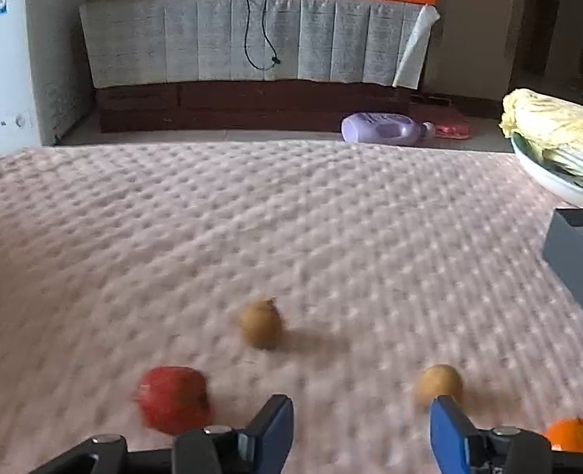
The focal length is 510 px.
Distance of the spot at <543, 224> from camera < 1000 millimeters? Write 1 for yes and 0 for no.
=> 1
What's the camera's distance to the spot at <234, 246> (millimeters)? A rough figure will do.
=> From the viewpoint of this photo, the spot at <234, 246> is 364 millimeters away.
Find the distance between the spot at <438, 44> and the camera. Measure in millimeters. A rough figure will do.
=> Measured from the camera, the spot at <438, 44> is 1971 millimeters away.
Which one is deeper in the image, the spot at <198, 389> or the spot at <487, 472>?
=> Between the spot at <487, 472> and the spot at <198, 389>, the object deeper in the scene is the spot at <198, 389>.
